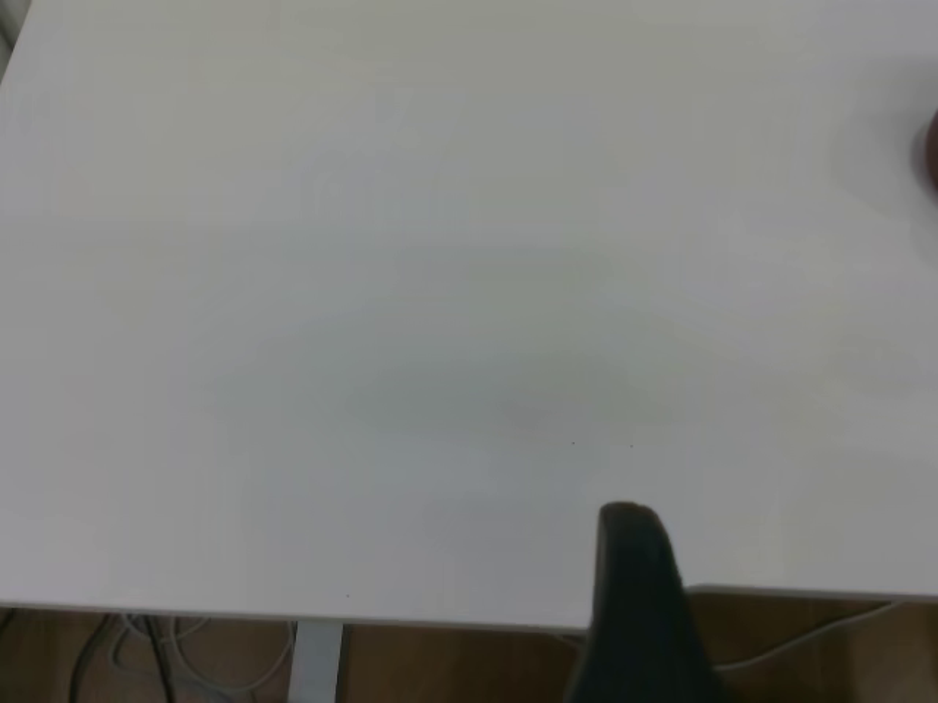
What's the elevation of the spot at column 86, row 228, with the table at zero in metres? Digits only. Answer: 0.000
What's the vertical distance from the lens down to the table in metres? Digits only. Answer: 0.459
